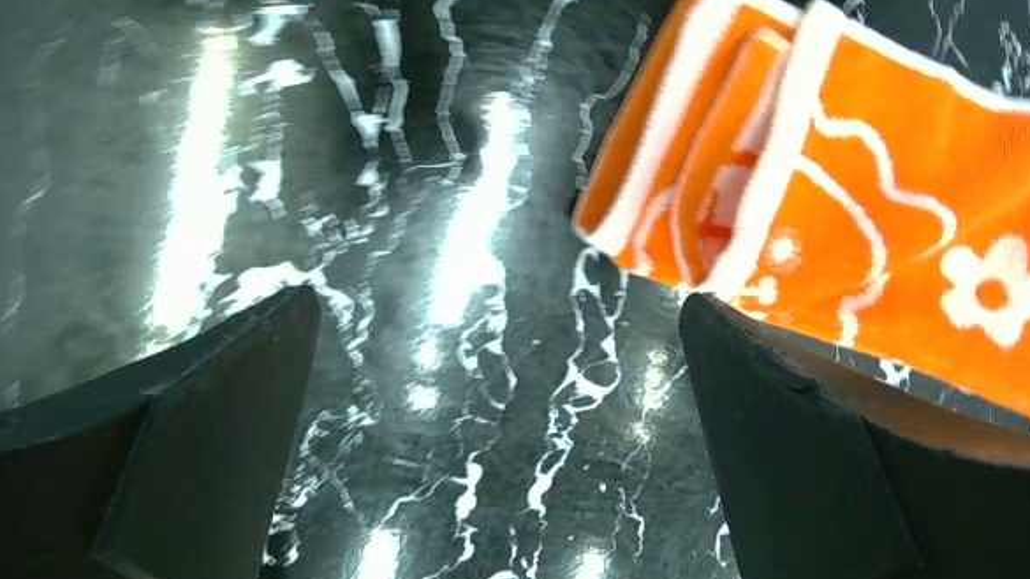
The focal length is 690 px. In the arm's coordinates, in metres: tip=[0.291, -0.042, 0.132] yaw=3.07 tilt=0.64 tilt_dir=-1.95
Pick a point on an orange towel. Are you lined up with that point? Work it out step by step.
Orange towel: at (800, 171)
Where the gripper would land if lowered straight down: (433, 188)
Offset right in the image ≈ 0.140 m
Offset up in the image ≈ 0.008 m
Image right, in the arm's axes = (cos(yaw), sin(yaw)) = (cos(3.07), sin(3.07)) = (-0.997, 0.072)
Image up, in the arm's axes = (-sin(yaw), cos(yaw)) = (-0.072, -0.997)
Move = offset right * image right + offset up * image up = 0.140 * (-0.997, 0.072) + 0.008 * (-0.072, -0.997) = (-0.140, 0.002) m
Goal = tip + move = (0.291, -0.042) + (-0.140, 0.002) = (0.151, -0.040) m
Distance to move = sqrt((-0.140)^2 + 0.002^2) = 0.140 m
Lined up (within 0.02 m)? 0.140 >= 0.02, so no
